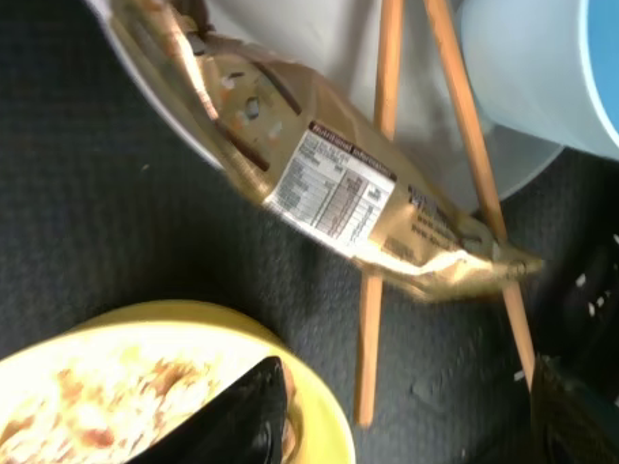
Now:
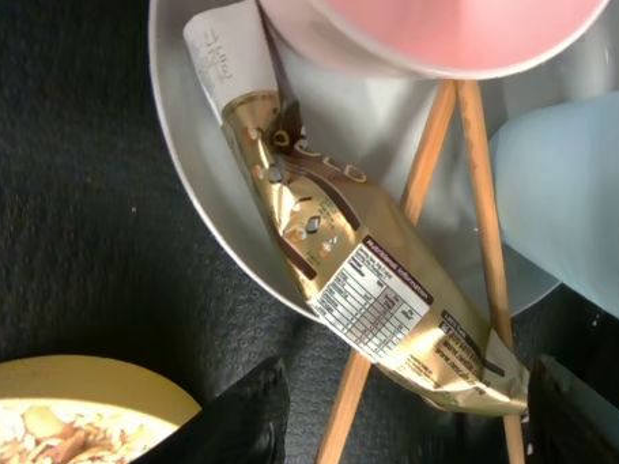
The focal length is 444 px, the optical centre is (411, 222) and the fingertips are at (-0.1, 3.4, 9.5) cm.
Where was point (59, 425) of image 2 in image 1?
[151, 364]
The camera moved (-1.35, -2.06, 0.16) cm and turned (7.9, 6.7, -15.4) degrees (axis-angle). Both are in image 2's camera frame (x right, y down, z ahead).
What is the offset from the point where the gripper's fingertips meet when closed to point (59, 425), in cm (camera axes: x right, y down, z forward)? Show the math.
Same point in image 1: (151, 364)
Lens distortion: small
With the camera's turn undone = (151, 364) rotated by (-7.9, -6.7, 15.4) degrees = (19, 356)
Shift in y = 356 - 425 = -69 px
Pixels from centre = 356 - 222 = 134 px
Depth = (focal length · move down - pixels from centre · move ahead) / shift = (444 · (-2.06) - 134 · 0.16) / (-69) = (-914.64 - 21.44) / (-69) = -936.08 / (-69) = 13.6 cm
Right of the camera ≈ -11.0 cm
Down from the camera ≈ 6.3 cm
Offset = (right, down, depth) - fingertips = (-11.0, 6.3, 13.6) - (-0.1, 3.4, 9.5) = (-10.9, 2.9, 4.1) cm
Between the fingers? no
